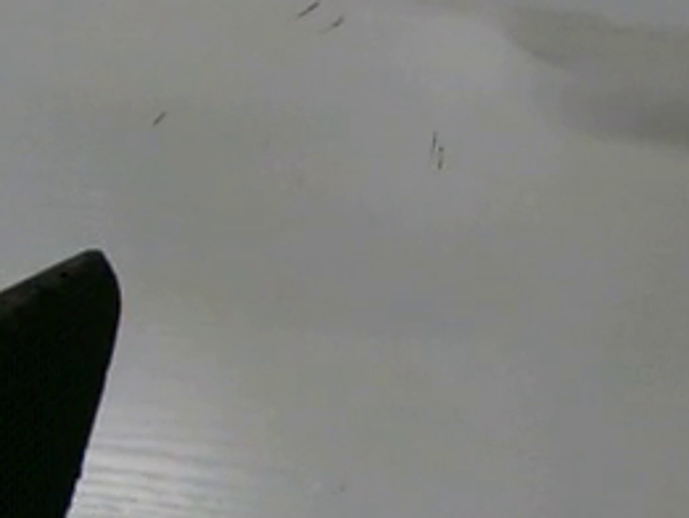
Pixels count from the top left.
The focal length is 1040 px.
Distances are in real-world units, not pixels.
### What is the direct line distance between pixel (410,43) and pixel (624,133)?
3.9 inches

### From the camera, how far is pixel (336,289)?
16.3 inches

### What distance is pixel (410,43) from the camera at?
17.5 inches

